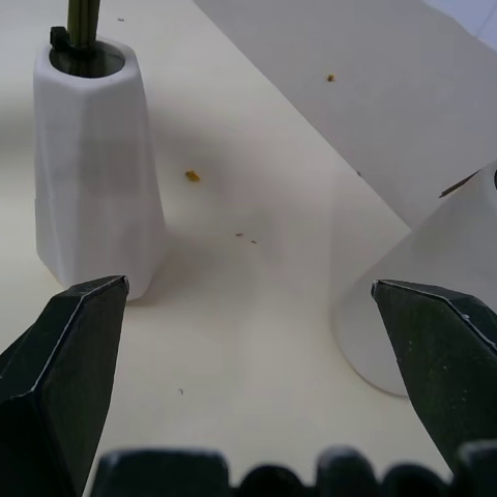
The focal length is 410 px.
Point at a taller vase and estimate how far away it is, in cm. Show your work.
Position in the image: (100, 228)
Opposite edges: (35, 171), (155, 169)
Size in the image = √((155 - 35)² + (171 - 169)²) = 120 px
Physical size ≈ 5.7 cm
Distance = focal length × physical size / size in the image = 410 × 5.7 / 120 = 19.5 cm
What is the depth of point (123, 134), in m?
0.177
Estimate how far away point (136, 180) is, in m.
0.198
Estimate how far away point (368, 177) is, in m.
0.396
